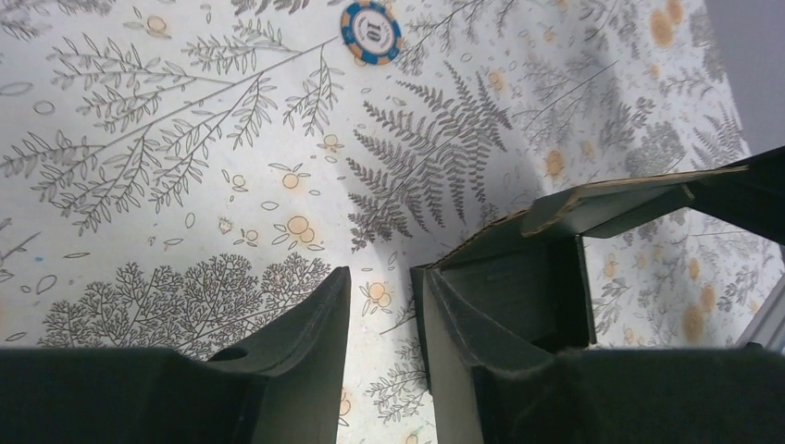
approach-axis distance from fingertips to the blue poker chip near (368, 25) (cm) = 17.0
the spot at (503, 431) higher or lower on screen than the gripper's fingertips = lower
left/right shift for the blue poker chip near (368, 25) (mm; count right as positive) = -14
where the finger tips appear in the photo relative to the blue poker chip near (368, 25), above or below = below
